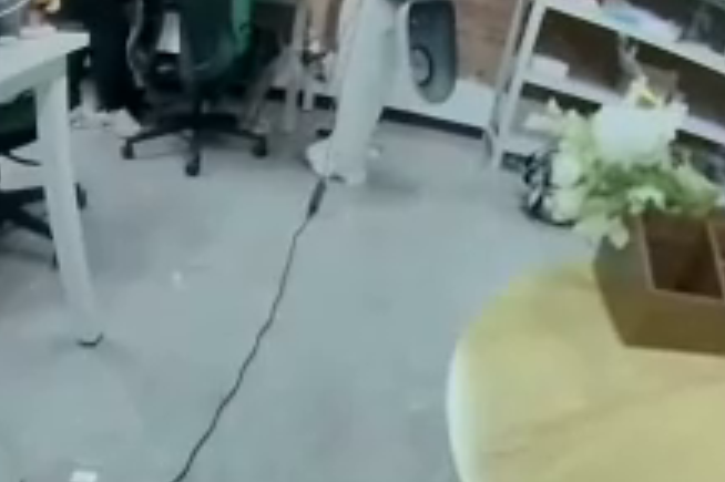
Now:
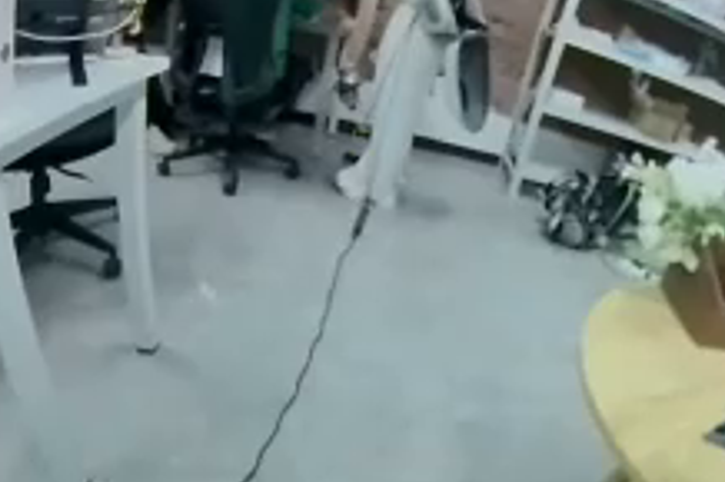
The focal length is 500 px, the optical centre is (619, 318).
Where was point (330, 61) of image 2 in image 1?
[298, 32]
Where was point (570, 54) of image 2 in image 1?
[552, 19]
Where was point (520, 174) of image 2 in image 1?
[502, 147]
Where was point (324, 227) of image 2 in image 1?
[283, 207]
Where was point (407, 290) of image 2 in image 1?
[368, 272]
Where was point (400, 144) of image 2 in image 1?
[365, 116]
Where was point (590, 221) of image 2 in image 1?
hidden
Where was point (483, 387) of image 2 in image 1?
[441, 376]
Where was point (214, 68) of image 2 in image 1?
[171, 44]
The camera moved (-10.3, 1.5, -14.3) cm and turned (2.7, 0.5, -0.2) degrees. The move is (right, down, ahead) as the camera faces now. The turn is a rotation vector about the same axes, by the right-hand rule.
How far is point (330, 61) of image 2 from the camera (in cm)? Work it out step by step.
Match in image 1: (298, 32)
Lens distortion: too large to triangulate
Estimated depth: about 230.3 cm
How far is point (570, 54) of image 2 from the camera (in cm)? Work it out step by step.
Match in image 1: (552, 19)
Lens distortion: too large to triangulate
Estimated depth: about 298.2 cm
